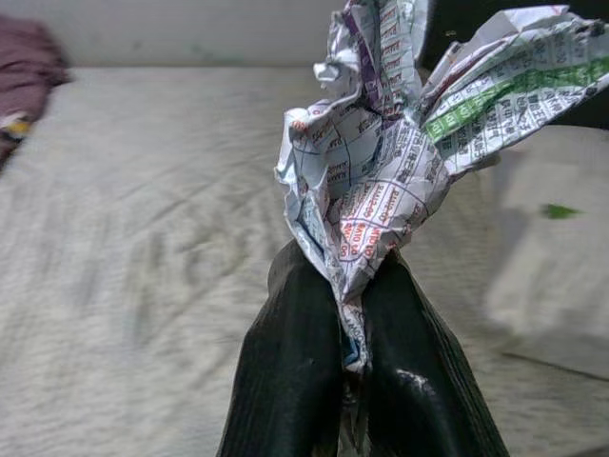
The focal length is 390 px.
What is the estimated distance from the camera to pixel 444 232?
71.2cm

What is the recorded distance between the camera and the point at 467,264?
2.129ft

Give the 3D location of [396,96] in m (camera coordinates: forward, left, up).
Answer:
(0.087, -0.021, 0.029)

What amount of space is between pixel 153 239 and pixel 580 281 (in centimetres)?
61.0

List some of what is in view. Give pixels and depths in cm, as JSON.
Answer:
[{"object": "crumpled printed paper", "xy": [400, 143], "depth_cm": 8.2}]

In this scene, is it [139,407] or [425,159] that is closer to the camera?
[425,159]

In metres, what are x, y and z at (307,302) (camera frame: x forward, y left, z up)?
(0.061, -0.001, -0.012)

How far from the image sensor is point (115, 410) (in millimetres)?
422

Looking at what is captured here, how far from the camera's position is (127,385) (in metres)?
0.444

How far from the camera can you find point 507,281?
497 millimetres

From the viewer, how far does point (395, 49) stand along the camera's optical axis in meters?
0.087

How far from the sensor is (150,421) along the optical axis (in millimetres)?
416

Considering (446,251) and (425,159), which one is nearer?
(425,159)

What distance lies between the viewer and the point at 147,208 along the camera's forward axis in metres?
0.698

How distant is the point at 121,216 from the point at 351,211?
68.4 cm

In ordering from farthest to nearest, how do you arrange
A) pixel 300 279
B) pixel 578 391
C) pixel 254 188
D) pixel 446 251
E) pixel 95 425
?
pixel 254 188 > pixel 446 251 > pixel 578 391 > pixel 95 425 > pixel 300 279

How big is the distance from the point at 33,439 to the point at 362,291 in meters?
0.481
